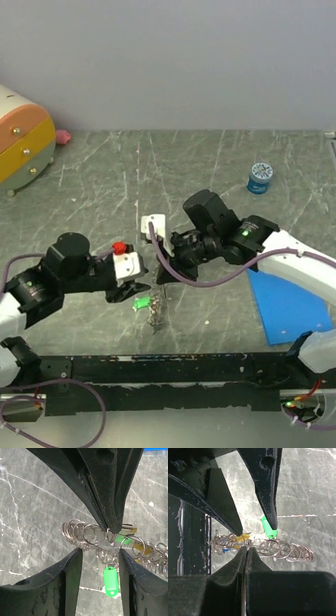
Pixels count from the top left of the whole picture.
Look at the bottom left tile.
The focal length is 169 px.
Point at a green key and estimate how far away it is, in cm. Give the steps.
Position in the image: (111, 581)
Endpoints: (109, 566), (112, 597)
Size in pixels = sqrt((112 - 109)^2 + (597 - 566)^2) = 31 px
True size ≈ 4.9 cm
Depth = focal length * true size / size in pixels = 169 * 4.9 / 31 = 26.7 cm
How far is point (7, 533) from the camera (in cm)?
34.3
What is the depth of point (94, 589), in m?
0.28
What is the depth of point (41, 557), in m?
0.32
